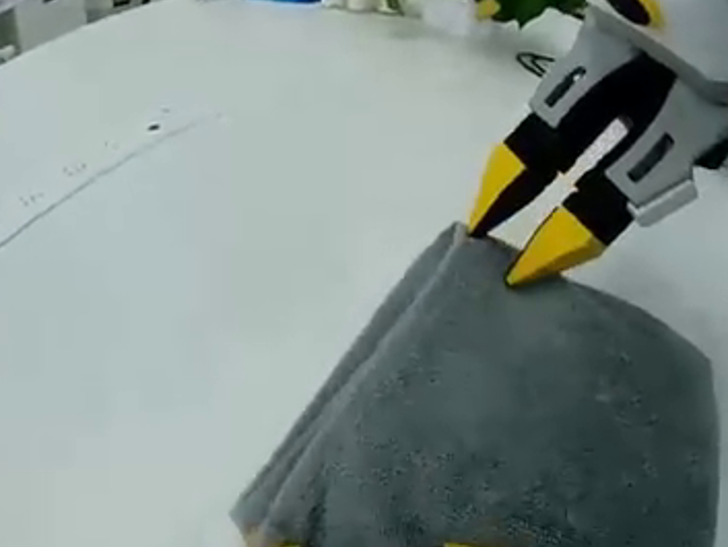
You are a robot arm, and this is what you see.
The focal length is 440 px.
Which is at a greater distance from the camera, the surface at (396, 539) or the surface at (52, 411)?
surface at (52, 411)
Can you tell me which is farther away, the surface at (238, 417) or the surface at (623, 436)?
surface at (238, 417)
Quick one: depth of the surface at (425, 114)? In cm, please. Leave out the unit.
38.4
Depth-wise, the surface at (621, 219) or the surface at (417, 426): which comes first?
surface at (417, 426)
